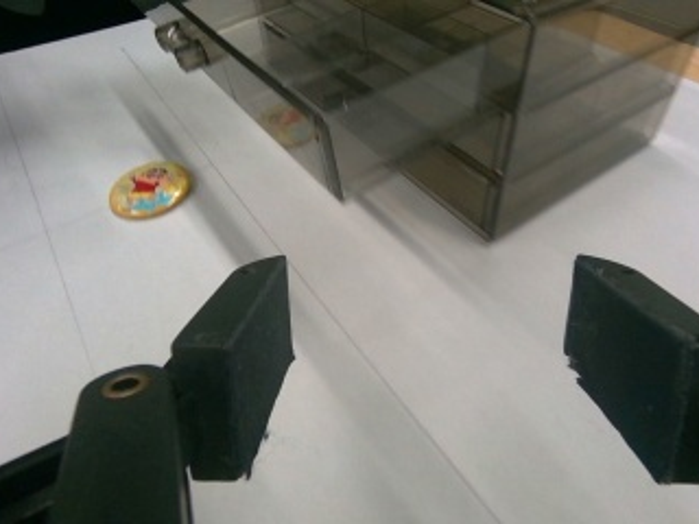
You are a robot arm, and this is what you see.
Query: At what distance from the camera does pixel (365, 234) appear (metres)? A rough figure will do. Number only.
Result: 0.23
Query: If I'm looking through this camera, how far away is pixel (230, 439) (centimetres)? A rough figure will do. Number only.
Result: 7
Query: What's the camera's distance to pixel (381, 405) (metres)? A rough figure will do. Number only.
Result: 0.17
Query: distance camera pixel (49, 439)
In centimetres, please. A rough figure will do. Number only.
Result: 18
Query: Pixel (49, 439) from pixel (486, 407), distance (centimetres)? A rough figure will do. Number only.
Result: 16
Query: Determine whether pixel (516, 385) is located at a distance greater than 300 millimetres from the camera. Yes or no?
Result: No.
